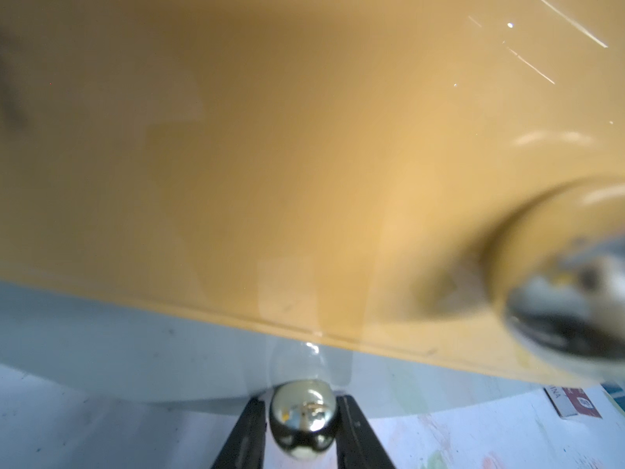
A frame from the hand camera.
**Question:** Does the point at x=286, y=392 sit beyond the 20 cm mark from the camera?
(1) Yes
(2) No
**Answer:** 2

**Question:** Which is closer to where the photo was taken from, the point at x=474, y=439 or the point at x=138, y=440?
(1) the point at x=474, y=439
(2) the point at x=138, y=440
**Answer:** 2

**Question:** quick check: the point at x=62, y=401 or the point at x=591, y=436 closer to cam?
(1) the point at x=62, y=401
(2) the point at x=591, y=436
**Answer:** 1

**Question:** What is the depth value of the point at x=333, y=418?
(1) 7.9 cm
(2) 17.3 cm
**Answer:** 1

**Question:** The point at x=474, y=439 and the point at x=591, y=436: distance?
(1) 41.6 cm
(2) 28.9 cm
(3) 20.1 cm
**Answer:** 3

**Question:** Tell me the distance from the viewpoint to the point at x=51, y=446.
(1) 8.6 cm
(2) 15.1 cm
(3) 26.8 cm
**Answer:** 1

